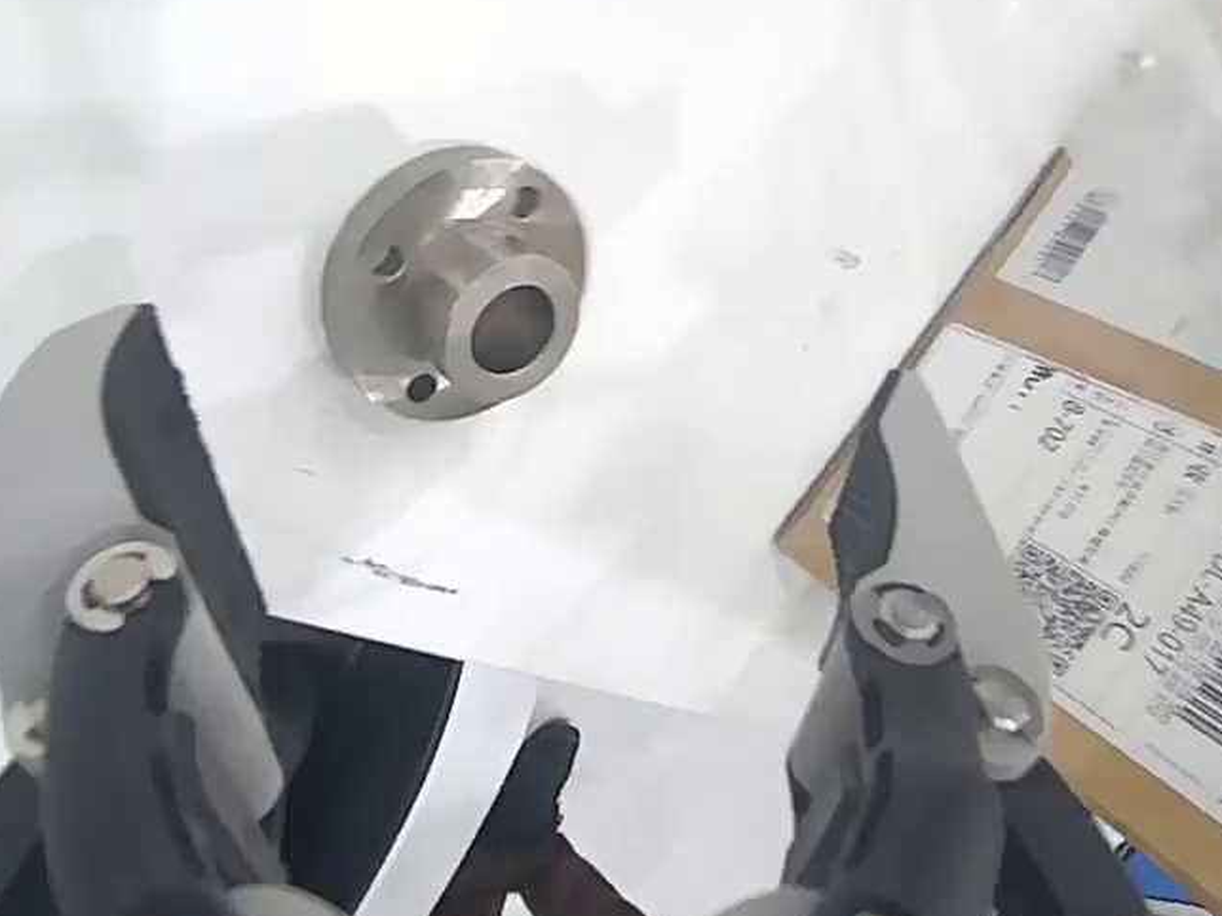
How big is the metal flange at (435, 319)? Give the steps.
Physical size: about 5.5 cm
Endpoints: (382, 409), (529, 162)
Apparent size = sqrt((529 - 382)^2 + (409 - 162)^2) = 287 px
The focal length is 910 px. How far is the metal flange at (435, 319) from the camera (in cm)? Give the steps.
Distance = focal length * physical size / apparent size = 910 * 5.5 / 287 = 17.4 cm
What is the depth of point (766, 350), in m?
0.255
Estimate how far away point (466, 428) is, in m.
0.208
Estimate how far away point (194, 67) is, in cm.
14.3
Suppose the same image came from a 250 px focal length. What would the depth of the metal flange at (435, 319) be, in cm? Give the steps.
Distance = focal length * physical size / apparent size = 250 * 5.5 / 287 = 4.8 cm
